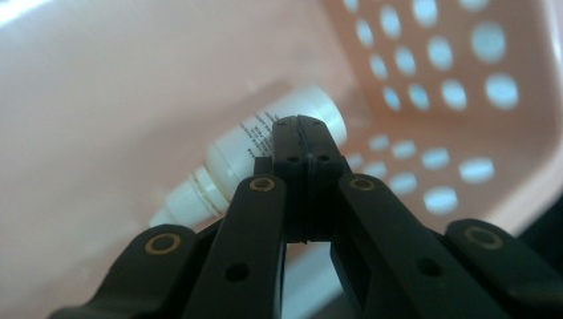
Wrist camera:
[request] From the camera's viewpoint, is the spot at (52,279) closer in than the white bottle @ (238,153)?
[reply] no
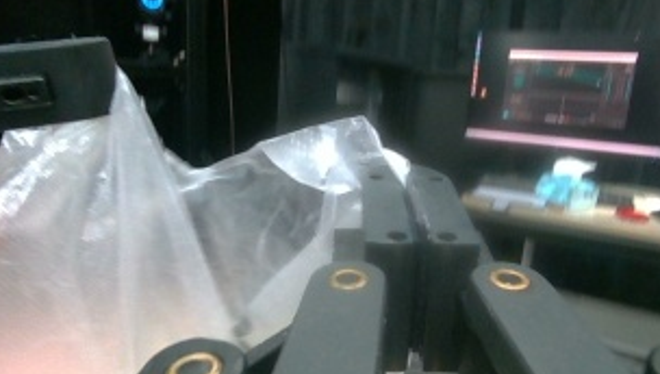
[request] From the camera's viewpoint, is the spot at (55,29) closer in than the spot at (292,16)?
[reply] yes
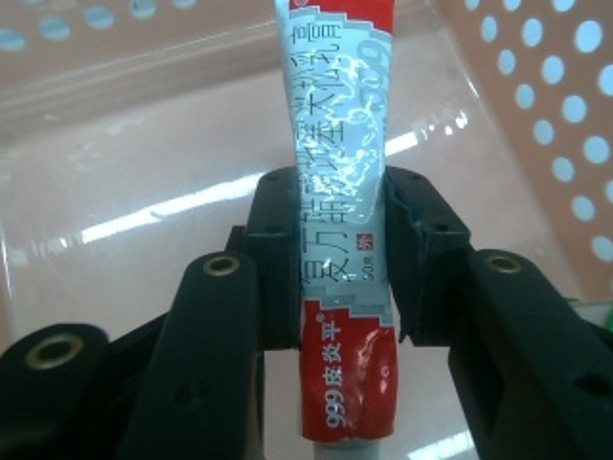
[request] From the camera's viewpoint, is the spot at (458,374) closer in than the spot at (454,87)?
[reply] yes
